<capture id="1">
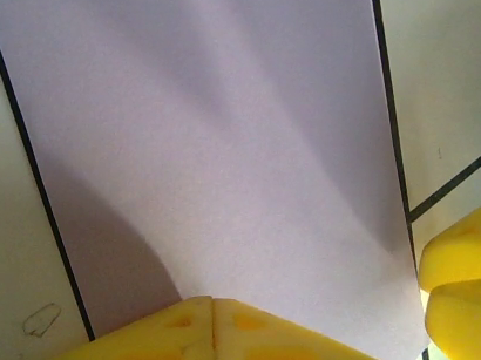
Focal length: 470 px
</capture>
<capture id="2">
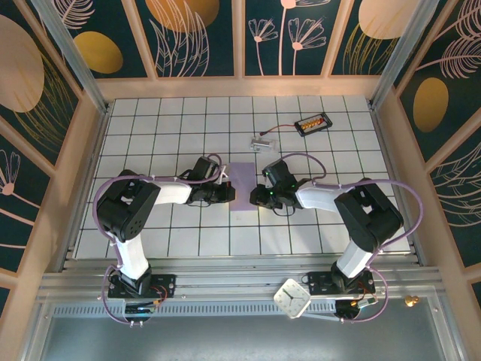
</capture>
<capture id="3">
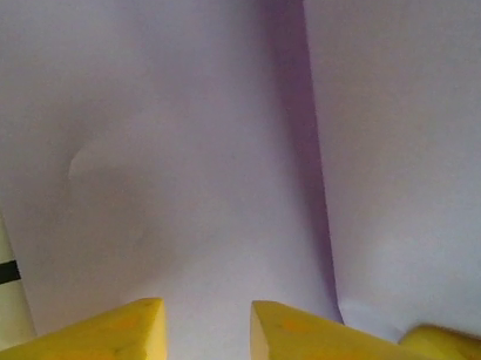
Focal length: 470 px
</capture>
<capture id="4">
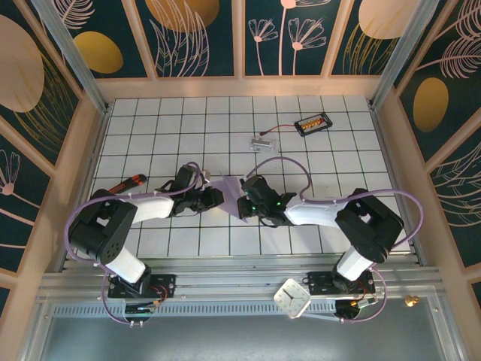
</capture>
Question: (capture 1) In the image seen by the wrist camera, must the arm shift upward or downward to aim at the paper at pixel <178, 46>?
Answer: up

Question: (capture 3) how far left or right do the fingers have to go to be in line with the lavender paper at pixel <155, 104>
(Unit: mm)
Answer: 11 to the left

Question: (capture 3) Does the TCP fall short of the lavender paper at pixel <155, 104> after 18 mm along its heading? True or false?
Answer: true

